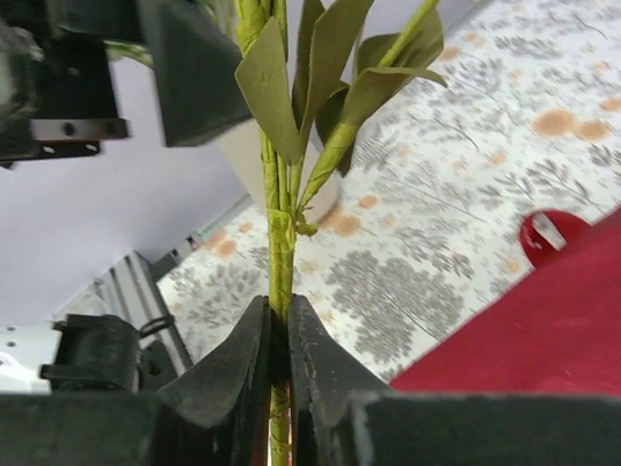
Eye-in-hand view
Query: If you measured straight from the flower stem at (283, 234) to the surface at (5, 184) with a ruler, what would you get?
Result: 63.5 centimeters
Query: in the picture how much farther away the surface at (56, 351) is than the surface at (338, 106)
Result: 28.5 centimeters
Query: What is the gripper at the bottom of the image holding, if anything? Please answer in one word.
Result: Stems
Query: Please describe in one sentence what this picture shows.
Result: A dark gripper holds a bundle of yellow-green stems with leaves above a pale surface with a floral pattern, with red material at the right and dark mechanical parts at the left.
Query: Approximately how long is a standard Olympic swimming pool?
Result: 50 metres
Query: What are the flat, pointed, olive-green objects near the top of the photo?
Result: Leaves
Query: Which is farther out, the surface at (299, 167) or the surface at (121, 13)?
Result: the surface at (121, 13)
